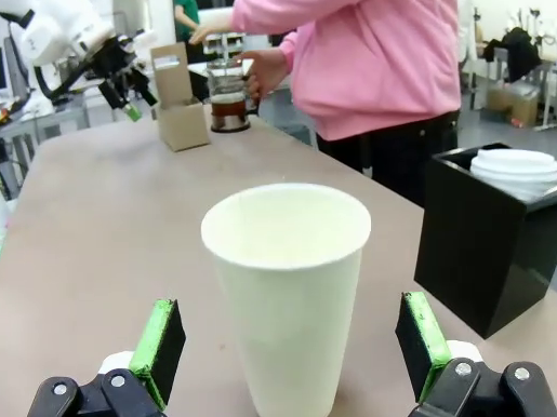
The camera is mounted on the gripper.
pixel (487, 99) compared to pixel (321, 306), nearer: Pixel (321, 306)
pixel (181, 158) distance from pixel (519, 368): 76.2 centimeters
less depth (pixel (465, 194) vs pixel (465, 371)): Pixel (465, 371)
